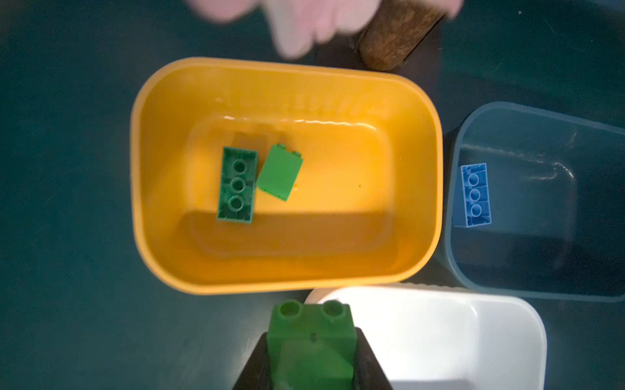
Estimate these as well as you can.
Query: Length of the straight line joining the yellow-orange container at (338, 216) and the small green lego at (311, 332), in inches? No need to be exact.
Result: 7
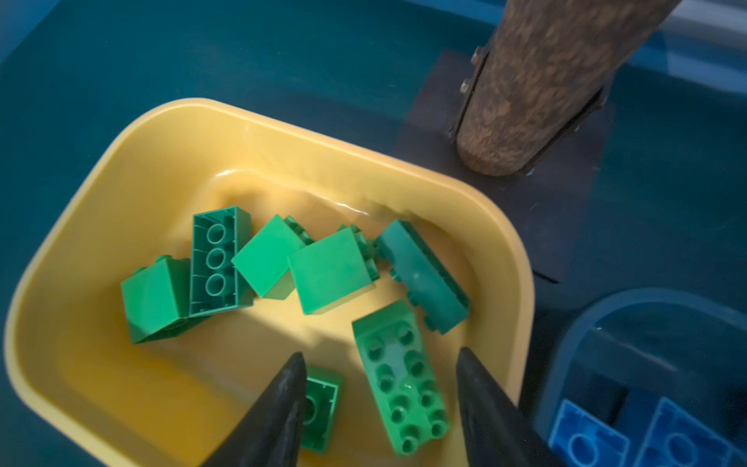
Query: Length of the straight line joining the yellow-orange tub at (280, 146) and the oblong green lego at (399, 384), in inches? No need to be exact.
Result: 6
